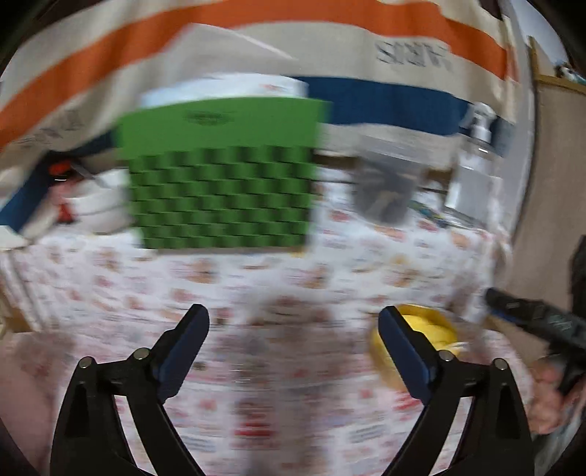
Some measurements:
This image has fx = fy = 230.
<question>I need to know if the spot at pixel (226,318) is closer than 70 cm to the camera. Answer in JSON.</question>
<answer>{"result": true}</answer>
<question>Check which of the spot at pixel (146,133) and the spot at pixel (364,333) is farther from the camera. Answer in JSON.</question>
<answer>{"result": "spot at pixel (364,333)"}</answer>
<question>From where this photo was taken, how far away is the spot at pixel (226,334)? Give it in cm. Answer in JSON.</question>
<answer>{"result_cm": 27.4}</answer>
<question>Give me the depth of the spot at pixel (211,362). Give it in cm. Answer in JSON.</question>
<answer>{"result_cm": 23.3}</answer>
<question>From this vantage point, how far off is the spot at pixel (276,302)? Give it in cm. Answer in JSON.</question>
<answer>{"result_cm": 27.5}</answer>
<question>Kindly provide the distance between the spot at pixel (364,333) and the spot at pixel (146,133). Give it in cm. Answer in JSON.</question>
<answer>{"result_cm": 34.0}</answer>
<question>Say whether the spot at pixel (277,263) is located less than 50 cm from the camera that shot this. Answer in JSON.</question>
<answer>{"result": true}</answer>
